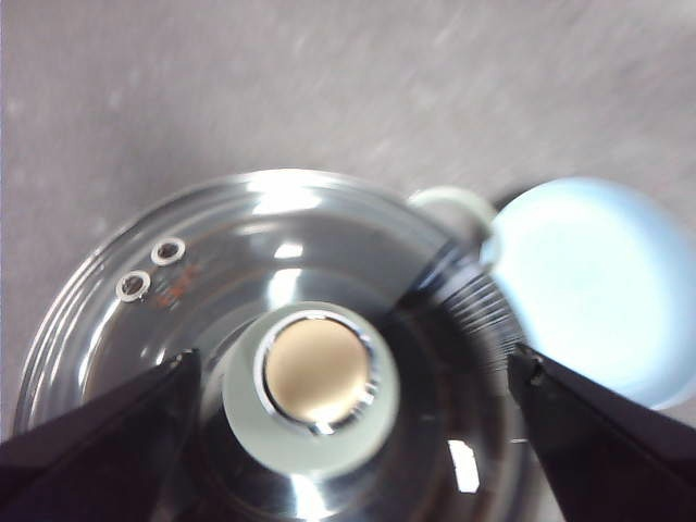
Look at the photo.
(1) depth of the point at (163, 47)
In millimetres, please. No need to be exact. Answer in JSON.
Solution: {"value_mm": 466}
(2) depth of the point at (236, 144)
In millimetres, please. No need to be exact. Answer in JSON.
Solution: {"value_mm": 433}
(3) depth of the point at (109, 56)
In millimetres, please. No need to be exact. Answer in JSON.
Solution: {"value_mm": 455}
(4) depth of the point at (40, 337)
In millimetres, please. No need to be exact. Answer in JSON.
Solution: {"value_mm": 238}
(5) depth of the point at (22, 46)
In millimetres, please. No need to be exact. Answer in JSON.
Solution: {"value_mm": 450}
(6) depth of the point at (616, 231)
In millimetres, please. No need to be exact. Answer in JSON.
Solution: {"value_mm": 445}
(7) Tell me if the point at (60, 273) is nearer to the camera than 200 mm. Answer in JSON.
Solution: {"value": false}
(8) Tell me how far it is between the point at (163, 47) and the point at (616, 231). In millimetres, please. No need to be exact. Answer in JSON.
Solution: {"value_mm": 449}
